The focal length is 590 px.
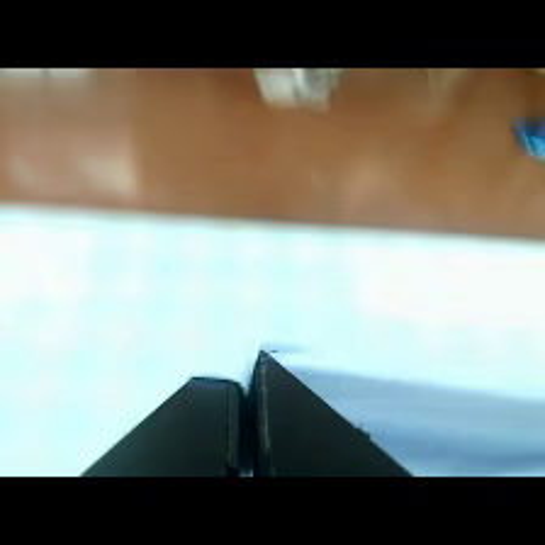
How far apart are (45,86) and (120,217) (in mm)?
341

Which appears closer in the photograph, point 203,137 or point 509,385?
point 509,385

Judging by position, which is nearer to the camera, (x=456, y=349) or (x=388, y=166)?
(x=456, y=349)

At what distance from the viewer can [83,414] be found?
0.64 m

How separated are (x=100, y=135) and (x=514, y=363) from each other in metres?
0.69

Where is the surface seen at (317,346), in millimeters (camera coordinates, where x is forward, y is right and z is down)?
(726, 79, 80)

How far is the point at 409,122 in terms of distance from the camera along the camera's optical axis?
3.380ft

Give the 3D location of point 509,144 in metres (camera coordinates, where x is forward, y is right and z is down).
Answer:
(1.017, 0.445, -0.239)

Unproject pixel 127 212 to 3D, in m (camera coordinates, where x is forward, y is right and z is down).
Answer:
(0.832, -0.180, -0.099)

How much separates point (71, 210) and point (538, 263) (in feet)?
2.22

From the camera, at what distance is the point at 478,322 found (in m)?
0.78

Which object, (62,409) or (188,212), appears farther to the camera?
(188,212)

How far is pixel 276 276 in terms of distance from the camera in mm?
787

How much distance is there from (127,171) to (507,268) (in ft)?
1.89

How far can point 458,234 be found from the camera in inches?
34.31

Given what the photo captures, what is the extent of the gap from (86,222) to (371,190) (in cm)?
43.1

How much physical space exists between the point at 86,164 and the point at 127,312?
286mm

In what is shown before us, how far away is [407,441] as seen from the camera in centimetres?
65.9

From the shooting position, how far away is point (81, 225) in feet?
2.66

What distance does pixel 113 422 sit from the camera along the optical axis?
2.089ft

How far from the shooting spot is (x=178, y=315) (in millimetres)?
735
